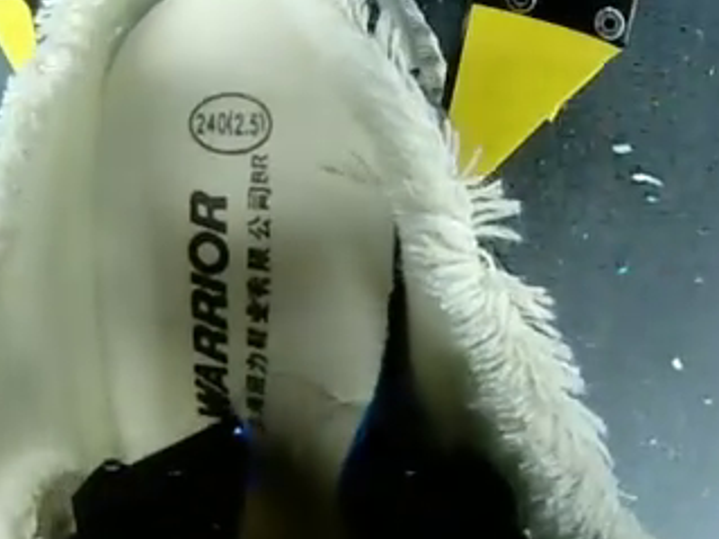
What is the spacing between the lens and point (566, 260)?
9.8 cm

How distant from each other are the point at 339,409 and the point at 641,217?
7.8 cm

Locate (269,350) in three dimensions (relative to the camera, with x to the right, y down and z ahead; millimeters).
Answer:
(-18, 17, 96)

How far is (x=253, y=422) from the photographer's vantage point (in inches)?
3.96

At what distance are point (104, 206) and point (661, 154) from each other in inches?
4.84

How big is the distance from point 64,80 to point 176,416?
77mm

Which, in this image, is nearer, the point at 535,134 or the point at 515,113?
the point at 515,113

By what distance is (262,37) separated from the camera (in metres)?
0.08

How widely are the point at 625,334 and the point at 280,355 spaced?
3.09 inches

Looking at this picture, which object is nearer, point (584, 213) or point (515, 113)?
point (515, 113)

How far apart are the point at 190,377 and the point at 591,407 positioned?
95 mm

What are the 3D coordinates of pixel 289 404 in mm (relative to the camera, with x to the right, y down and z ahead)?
(-14, 29, 98)

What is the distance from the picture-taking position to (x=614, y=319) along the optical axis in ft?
0.32

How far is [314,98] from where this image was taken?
8.0 cm

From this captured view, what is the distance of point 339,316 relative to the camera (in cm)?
9.1

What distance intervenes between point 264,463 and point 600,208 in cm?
9.3

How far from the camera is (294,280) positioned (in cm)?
9.1

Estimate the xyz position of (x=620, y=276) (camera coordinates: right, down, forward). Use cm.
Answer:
(5.9, 0.2, 9.6)

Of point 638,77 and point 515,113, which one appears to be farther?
point 638,77

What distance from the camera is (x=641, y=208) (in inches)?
3.64

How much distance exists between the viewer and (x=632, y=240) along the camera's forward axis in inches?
3.71
